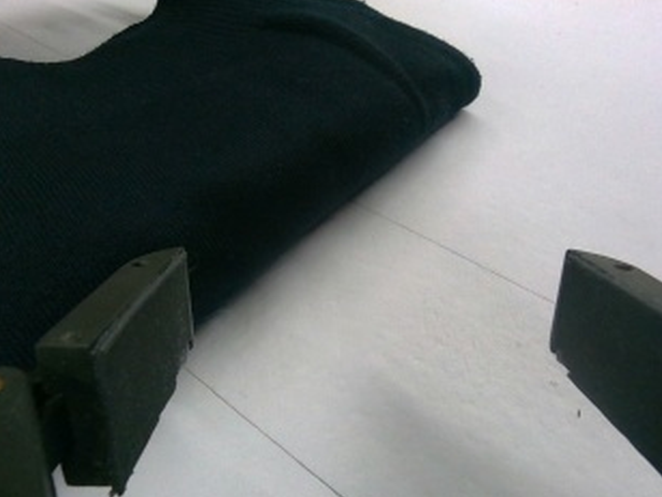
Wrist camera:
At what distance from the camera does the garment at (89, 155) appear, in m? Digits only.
0.149
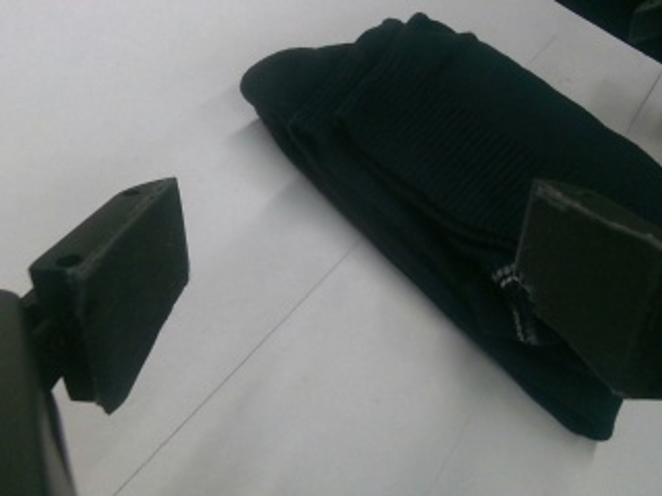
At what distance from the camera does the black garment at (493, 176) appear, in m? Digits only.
0.224
